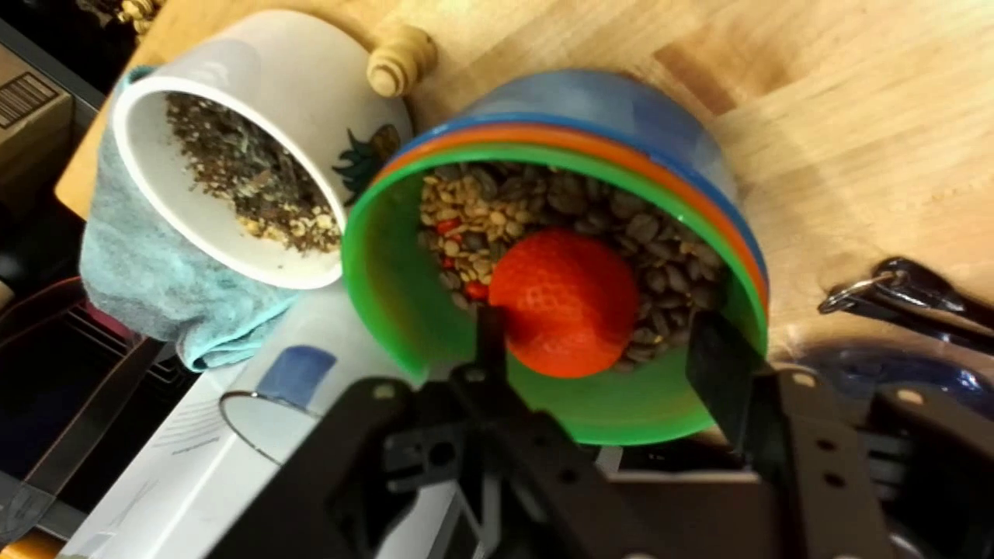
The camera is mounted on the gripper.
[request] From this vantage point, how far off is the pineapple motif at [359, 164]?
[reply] roughly 17.4 cm
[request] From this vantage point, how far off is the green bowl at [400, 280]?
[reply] roughly 18.8 cm
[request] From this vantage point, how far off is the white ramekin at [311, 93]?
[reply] roughly 16.7 cm
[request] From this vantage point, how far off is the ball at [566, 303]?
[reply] roughly 15.4 cm
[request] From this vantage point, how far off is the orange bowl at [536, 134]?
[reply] roughly 11.5 cm
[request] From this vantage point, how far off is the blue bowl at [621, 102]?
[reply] roughly 13.9 cm
